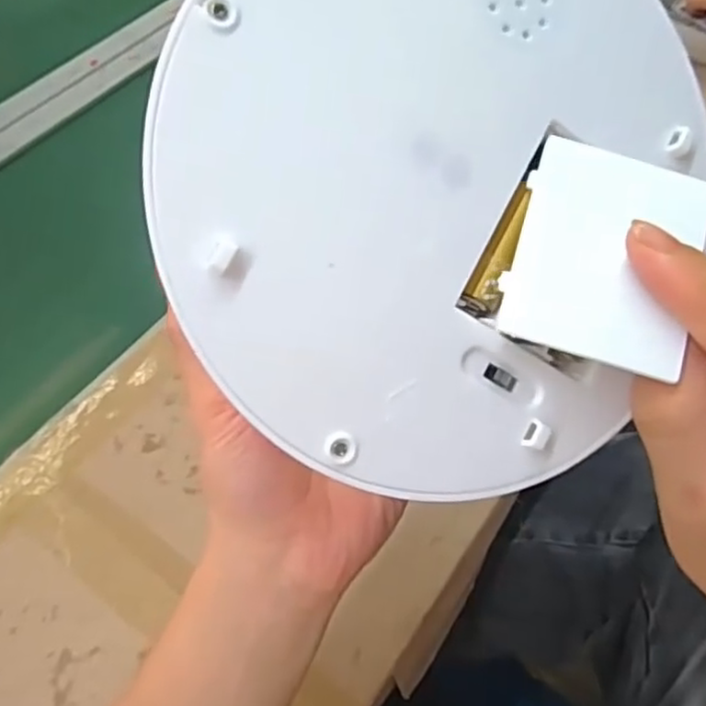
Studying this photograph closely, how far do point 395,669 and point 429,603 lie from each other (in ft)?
0.159

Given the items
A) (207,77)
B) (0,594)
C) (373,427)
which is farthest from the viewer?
(0,594)

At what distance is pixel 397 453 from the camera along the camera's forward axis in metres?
0.172

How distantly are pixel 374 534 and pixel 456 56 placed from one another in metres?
0.180

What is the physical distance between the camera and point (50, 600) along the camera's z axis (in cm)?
50.8

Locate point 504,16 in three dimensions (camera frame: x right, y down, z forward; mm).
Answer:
(39, -86, 167)

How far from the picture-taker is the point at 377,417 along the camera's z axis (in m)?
0.169

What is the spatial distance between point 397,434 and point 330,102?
8.2cm

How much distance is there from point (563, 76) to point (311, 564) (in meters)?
0.193

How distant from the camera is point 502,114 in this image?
0.170m

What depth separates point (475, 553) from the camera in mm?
514

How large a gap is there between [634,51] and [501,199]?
61 mm

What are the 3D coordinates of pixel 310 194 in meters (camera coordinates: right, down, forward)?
(-0.009, -0.037, 0.160)

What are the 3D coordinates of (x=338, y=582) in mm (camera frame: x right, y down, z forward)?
(-3, 88, 271)

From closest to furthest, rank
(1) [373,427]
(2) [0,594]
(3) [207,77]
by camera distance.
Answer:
(3) [207,77]
(1) [373,427]
(2) [0,594]

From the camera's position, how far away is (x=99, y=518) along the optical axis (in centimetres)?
53.5

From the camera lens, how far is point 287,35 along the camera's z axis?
154mm

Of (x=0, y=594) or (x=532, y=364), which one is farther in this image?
(x=0, y=594)

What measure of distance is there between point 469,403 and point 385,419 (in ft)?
0.077

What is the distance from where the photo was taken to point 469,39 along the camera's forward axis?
166mm

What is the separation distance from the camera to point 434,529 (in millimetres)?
512

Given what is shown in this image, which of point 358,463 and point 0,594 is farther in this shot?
point 0,594

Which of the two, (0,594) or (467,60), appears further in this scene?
(0,594)
